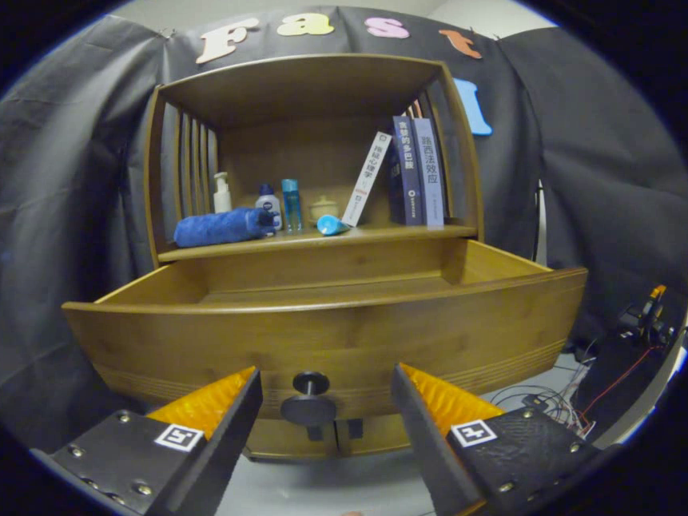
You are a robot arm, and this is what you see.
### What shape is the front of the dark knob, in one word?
Round

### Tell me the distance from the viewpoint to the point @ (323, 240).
379 millimetres

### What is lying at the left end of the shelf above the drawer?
A rolled blue towel

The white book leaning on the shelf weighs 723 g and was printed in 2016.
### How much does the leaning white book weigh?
The leaning white book weighs 723 g.

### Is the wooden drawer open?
Yes, the drawer is pulled open.

